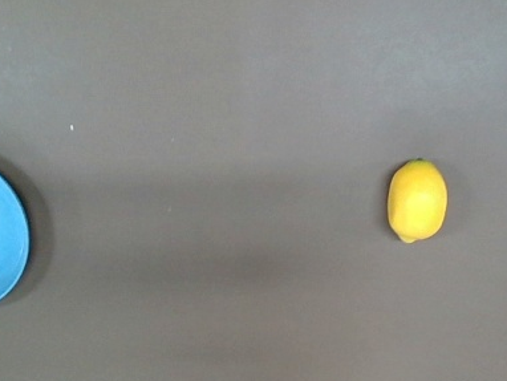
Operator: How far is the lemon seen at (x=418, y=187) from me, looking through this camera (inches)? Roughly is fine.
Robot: roughly 21 in
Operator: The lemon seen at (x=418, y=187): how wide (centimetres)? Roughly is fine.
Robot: roughly 6 cm
